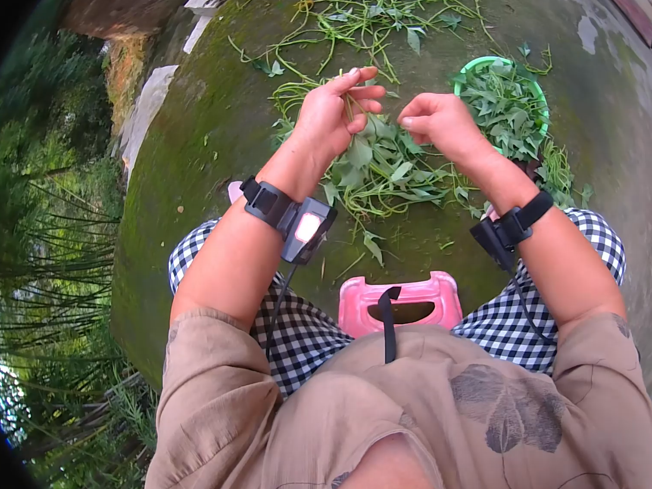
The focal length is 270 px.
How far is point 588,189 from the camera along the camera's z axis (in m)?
0.527

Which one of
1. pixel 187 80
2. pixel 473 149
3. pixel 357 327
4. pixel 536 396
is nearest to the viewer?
pixel 536 396

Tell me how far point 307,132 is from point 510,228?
24.5 centimetres

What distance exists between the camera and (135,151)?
1558mm

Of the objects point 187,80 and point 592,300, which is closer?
point 592,300

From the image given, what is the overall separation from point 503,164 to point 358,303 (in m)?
0.518

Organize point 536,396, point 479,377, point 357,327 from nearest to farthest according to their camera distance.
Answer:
point 536,396 < point 479,377 < point 357,327

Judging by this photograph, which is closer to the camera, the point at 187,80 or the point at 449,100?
the point at 449,100

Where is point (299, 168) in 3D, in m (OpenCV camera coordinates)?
(-0.029, -0.080, 0.276)

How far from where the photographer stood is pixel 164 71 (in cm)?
141.1

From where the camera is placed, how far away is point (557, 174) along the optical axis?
0.541m

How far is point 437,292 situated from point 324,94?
0.545m

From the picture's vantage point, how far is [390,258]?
0.759 m

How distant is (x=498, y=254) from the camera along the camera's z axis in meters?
0.272

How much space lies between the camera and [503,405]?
0.156 meters

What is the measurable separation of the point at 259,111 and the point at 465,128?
0.687 metres

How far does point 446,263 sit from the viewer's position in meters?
0.725

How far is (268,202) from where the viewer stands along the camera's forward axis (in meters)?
0.261

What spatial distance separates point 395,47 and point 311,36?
0.270 meters

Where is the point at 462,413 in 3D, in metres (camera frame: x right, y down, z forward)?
(0.110, 0.145, 0.170)

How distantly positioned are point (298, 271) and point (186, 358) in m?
0.653

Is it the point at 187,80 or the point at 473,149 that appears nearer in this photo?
the point at 473,149

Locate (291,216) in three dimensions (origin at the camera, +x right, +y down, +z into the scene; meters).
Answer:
(-0.036, -0.029, 0.274)
